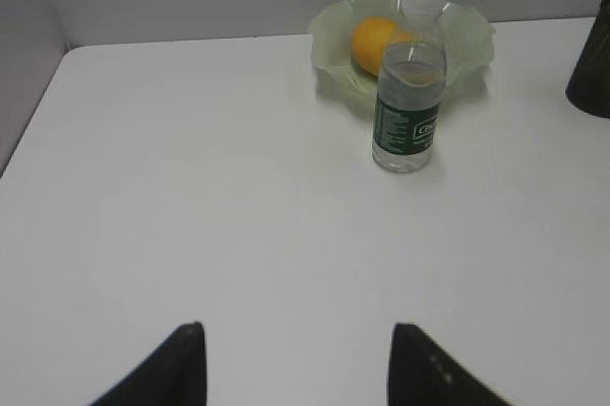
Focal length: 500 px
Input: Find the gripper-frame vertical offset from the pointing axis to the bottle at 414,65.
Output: Shift 0.048 metres up.
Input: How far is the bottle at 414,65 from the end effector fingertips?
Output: Around 0.362 metres, I'd say.
